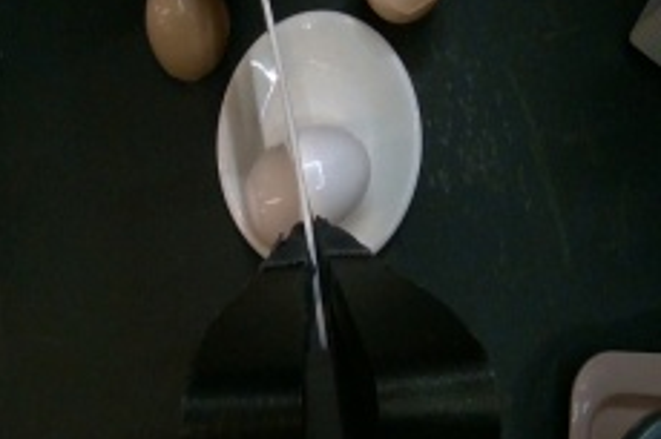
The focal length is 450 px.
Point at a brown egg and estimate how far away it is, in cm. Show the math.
Location: (185, 24)
Opposite edges: (145, 24), (228, 24)
Apparent size = 228 − 145 = 83 px
Physical size ≈ 4.2 cm
Distance = focal length × physical size / apparent size = 450 × 4.2 / 83 = 22.8 cm
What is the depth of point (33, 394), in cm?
23.6
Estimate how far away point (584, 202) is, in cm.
21.0
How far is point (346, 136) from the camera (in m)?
0.20
